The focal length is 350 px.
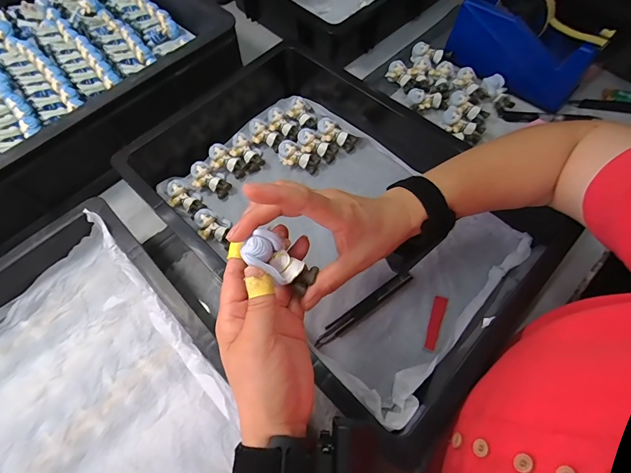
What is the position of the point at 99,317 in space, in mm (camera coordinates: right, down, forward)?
(-239, 89, 379)

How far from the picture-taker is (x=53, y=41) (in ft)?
1.722

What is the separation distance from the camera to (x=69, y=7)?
545 millimetres

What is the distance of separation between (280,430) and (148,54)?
21.76 inches

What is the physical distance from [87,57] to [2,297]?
0.368 m

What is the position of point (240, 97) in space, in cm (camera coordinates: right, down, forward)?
(-12.2, -22.7, 55.8)

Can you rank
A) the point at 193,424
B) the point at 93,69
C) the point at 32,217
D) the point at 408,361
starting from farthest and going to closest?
1. the point at 93,69
2. the point at 32,217
3. the point at 408,361
4. the point at 193,424

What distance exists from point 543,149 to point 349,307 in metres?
0.249

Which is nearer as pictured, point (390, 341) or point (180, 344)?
point (180, 344)

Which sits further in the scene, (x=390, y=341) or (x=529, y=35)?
(x=529, y=35)

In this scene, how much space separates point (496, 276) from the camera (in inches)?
16.02

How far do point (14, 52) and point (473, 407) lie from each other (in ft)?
2.487

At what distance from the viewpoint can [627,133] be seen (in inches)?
11.52

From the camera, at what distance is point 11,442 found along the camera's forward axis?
0.332 meters

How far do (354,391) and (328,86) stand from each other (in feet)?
1.418

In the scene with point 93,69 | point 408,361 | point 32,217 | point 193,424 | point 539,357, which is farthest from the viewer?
point 93,69

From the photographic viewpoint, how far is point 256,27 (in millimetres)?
649

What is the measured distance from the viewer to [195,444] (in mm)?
323

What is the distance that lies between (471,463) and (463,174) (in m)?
0.226

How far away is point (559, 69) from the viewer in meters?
0.467

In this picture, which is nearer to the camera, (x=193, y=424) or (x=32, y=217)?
(x=193, y=424)

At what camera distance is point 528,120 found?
0.508m

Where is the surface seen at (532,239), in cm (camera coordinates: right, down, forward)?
(24.3, 0.3, 40.3)
